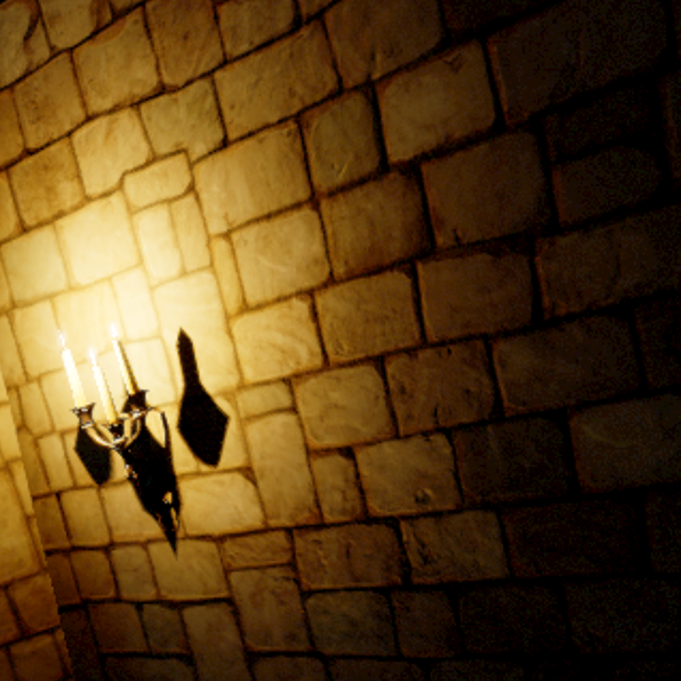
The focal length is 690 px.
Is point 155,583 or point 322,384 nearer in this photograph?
point 322,384

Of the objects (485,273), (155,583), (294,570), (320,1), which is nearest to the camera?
(485,273)

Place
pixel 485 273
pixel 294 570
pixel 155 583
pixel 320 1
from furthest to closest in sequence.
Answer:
pixel 155 583
pixel 294 570
pixel 320 1
pixel 485 273

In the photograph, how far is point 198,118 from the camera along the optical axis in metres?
3.06

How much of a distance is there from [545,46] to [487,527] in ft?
5.64

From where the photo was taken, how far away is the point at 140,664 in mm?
3490

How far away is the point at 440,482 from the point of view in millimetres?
2772

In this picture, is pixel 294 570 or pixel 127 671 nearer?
pixel 294 570

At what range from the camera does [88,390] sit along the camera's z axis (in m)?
3.43

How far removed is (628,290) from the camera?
2.48 metres

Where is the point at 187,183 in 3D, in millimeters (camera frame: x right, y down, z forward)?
(-679, -668, 3108)

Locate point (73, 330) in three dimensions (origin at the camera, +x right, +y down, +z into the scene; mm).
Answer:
(-1357, -39, 3432)

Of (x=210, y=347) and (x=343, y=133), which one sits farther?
(x=210, y=347)

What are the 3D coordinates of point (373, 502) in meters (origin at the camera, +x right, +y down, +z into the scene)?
(0.14, 0.70, 2.89)

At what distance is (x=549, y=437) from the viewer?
2.60 meters

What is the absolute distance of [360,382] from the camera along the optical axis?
2863 mm

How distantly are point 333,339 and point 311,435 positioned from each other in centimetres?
43

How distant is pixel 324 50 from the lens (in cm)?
283

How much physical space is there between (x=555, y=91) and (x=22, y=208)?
251 cm

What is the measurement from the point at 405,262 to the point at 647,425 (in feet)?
3.46

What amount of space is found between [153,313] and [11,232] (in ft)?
3.13

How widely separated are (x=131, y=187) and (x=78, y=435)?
4.24 feet

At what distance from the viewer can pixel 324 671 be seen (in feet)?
10.0
